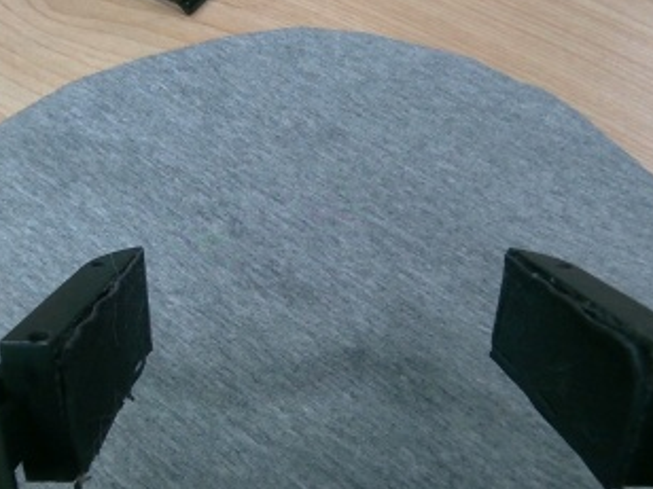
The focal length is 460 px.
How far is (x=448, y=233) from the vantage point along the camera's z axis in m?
0.14

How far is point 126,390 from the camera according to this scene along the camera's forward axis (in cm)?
7.8

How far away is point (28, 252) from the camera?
4.88 inches

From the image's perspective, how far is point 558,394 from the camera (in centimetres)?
7.9

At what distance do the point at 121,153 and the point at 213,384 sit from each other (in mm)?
76

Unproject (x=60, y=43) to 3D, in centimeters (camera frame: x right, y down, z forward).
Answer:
(-9.9, -7.6, 16.2)

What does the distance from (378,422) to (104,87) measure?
0.430 feet

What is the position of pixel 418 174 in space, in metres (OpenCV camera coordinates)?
(0.028, -0.022, 0.147)

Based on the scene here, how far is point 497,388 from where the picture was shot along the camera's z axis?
0.403ft

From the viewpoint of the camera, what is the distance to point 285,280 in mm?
129

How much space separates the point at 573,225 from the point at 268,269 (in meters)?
0.09

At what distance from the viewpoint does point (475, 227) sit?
0.462 ft

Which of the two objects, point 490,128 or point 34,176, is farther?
point 490,128

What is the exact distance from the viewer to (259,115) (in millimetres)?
150

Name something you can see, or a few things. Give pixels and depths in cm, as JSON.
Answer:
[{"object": "grey hat", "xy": [310, 252], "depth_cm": 13.3}]

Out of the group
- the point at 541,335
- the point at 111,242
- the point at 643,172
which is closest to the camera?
the point at 541,335

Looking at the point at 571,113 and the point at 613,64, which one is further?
the point at 613,64

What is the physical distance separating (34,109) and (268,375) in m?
0.11
